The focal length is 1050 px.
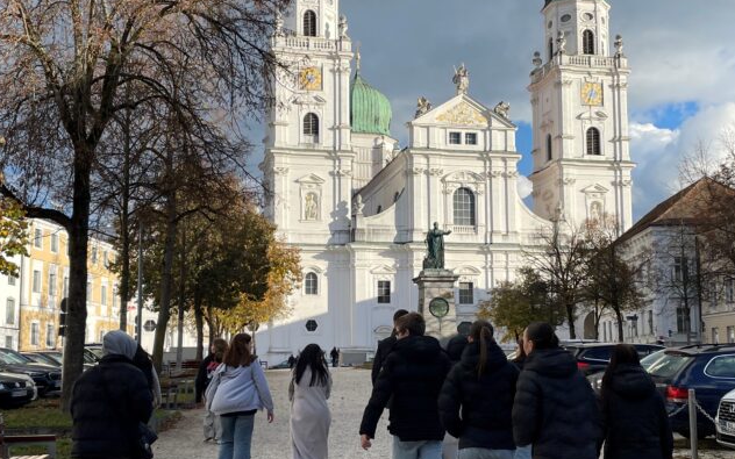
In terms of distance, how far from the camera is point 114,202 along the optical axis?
23.4 m

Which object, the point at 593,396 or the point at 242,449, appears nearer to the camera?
the point at 593,396

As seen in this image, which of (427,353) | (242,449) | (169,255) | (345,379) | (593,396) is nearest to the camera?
(593,396)

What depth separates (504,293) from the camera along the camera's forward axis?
216ft

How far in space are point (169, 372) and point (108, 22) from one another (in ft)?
87.0

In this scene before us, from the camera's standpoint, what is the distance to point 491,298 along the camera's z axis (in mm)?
73625

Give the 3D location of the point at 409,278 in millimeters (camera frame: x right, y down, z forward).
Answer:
(3216, 3724, 79918)

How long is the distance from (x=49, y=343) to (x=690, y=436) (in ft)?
184

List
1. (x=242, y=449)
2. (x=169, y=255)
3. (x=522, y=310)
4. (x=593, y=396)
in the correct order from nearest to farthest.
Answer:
(x=593, y=396)
(x=242, y=449)
(x=169, y=255)
(x=522, y=310)

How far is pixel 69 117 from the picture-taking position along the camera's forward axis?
1669 cm

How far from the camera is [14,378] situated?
22762 mm

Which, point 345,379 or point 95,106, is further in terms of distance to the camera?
point 345,379

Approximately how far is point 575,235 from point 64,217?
158 feet

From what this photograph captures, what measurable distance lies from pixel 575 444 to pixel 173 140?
13.6m

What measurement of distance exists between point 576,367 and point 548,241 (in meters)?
64.0

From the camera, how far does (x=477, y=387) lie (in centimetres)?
699

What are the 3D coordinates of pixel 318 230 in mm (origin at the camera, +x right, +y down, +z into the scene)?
(-3785, 91, 79801)

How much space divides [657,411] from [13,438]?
6591mm

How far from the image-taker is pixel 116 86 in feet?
57.0

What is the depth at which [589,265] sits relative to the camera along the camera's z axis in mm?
53295

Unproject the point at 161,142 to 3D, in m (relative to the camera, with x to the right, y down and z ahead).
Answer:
(-4.22, -1.78, 21.30)

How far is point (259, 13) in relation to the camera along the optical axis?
59.9 feet

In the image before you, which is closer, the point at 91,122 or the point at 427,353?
the point at 427,353
